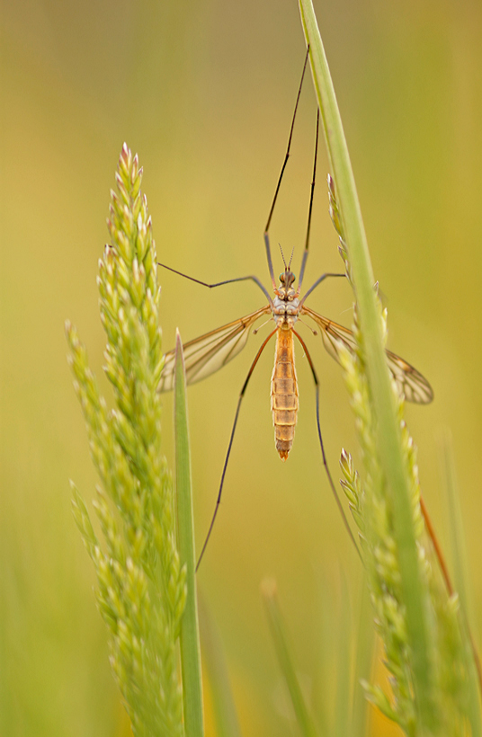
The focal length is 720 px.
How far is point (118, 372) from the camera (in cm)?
4.6
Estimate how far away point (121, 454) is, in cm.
4.4
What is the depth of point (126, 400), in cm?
4.5
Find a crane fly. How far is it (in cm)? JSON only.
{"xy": [284, 351], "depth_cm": 7.7}
